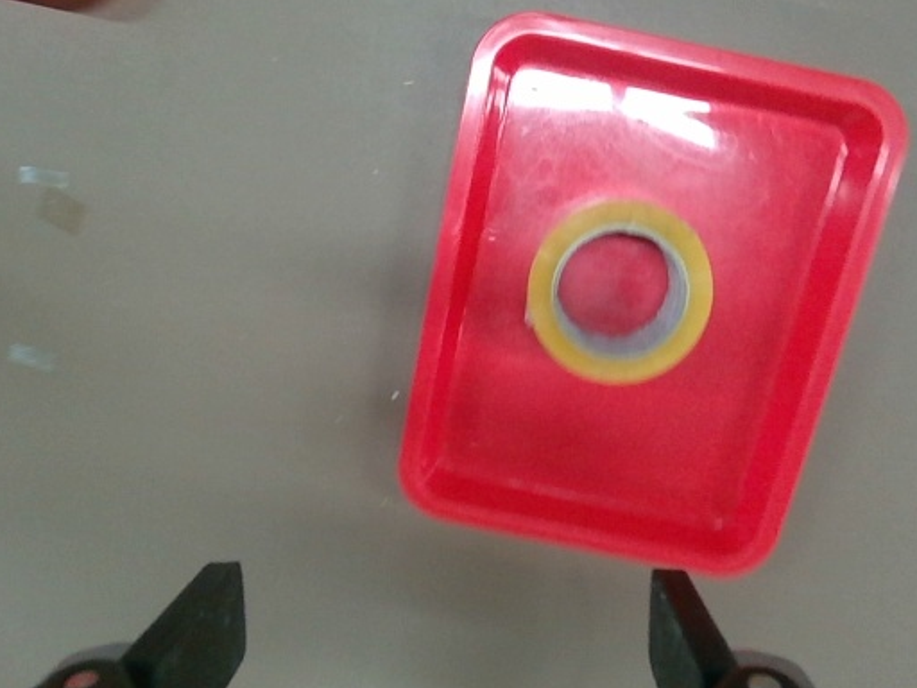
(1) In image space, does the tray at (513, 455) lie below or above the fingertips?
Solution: Above
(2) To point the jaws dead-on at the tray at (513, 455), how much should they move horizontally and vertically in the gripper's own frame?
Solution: Right: 24 mm, down: 66 mm
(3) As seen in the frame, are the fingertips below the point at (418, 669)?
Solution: No
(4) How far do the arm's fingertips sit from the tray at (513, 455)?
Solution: About 333 mm
